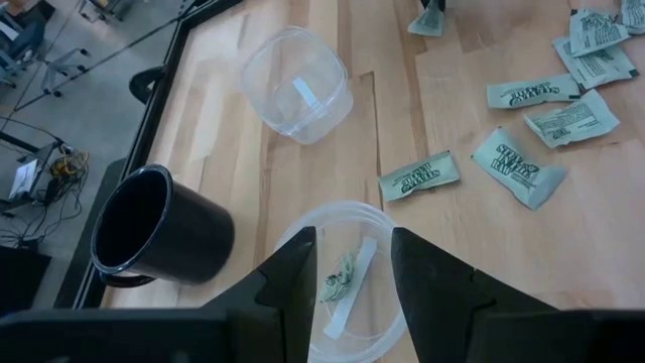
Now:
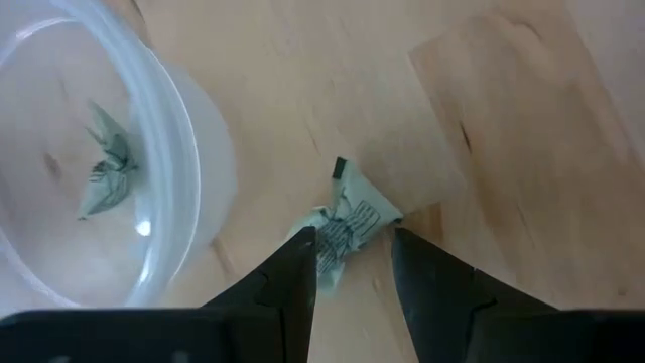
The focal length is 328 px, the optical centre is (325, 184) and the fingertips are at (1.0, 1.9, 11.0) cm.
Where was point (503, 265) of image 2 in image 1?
out of view
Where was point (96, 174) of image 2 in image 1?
[330, 281]
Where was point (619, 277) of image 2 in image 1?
out of view
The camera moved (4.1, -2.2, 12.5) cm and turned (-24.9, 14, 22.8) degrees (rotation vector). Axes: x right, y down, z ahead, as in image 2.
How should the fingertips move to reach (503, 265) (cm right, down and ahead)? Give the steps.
Match in image 1: out of view, so can't triangulate
Depth by eye ≈ 10.3 cm
Right of the camera = (x - centre x) × depth / focal length = (503 - 325) × 10.3 / 328 = 5.6 cm
Down from the camera = (y - centre y) × depth / focal length = (265 - 184) × 10.3 / 328 = 2.5 cm
Offset = (right, down, depth) - fingertips = (5.6, 2.5, 10.3) - (1.0, 1.9, 11.0) = (4.6, 0.6, -0.7) cm
Between the fingers? maybe
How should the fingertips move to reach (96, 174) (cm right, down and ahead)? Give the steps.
Match in image 1: (330, 281)
Lens distortion: small
With the camera's turn undone = (330, 281) rotated by (24.9, -14, -22.8) degrees = (259, 146)
Parallax in x = 259 - 96 = 163 px
Pixels from centre = 259 - 325 = -66 px
Depth = (focal length × move right - pixels from centre × move ahead) / parallax = (328 × 4.1 - (-66) × 12.5) / 163 = (1344.8 - (-825)) / 163 = 2169.8 / 163 = 13.3 cm
Right of the camera = (x - centre x) × depth / focal length = (96 - 325) × 13.3 / 328 = -9.3 cm
Down from the camera = (y - centre y) × depth / focal length = (174 - 184) × 13.3 / 328 = -0.4 cm
Offset = (right, down, depth) - fingertips = (-9.3, -0.4, 13.3) - (1.0, 1.9, 11.0) = (-10.3, -2.3, 2.3) cm
Between the fingers? no
